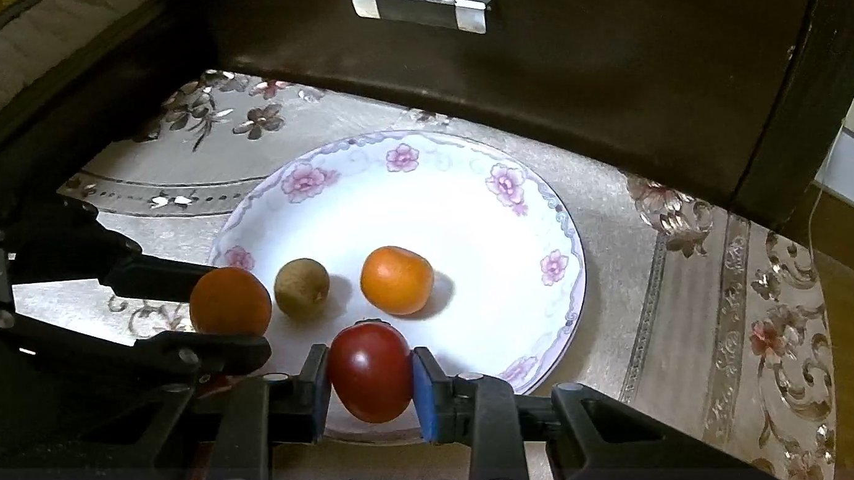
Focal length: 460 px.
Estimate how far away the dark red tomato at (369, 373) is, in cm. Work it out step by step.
Physical size ≈ 3.2 cm
Edges: (369, 320), (369, 422)
Apparent size = 422 - 320 = 102 px
Distance from the camera = focal length * physical size / apparent size = 460 * 3.2 / 102 = 14.4 cm
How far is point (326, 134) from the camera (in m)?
0.320
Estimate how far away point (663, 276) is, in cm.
21.4
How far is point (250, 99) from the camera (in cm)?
36.6
